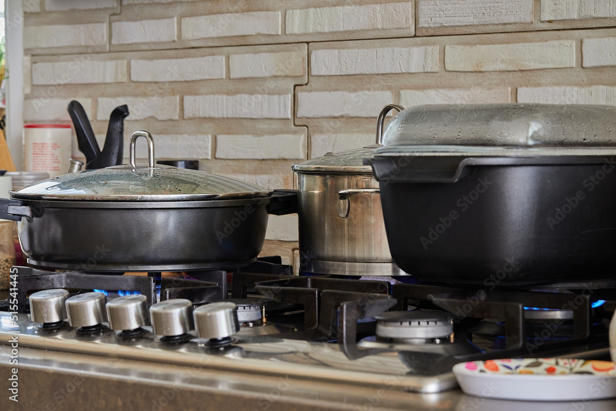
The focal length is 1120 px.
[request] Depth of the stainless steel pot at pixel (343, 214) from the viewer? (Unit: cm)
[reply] 129.5 cm
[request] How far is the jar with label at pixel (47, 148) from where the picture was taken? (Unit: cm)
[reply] 187.5 cm
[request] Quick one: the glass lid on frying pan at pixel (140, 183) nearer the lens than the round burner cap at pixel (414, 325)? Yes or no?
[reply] no
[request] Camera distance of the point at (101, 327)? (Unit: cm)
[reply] 114.8 cm
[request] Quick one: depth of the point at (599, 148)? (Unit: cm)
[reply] 107.9 cm
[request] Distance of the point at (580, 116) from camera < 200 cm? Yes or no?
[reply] yes
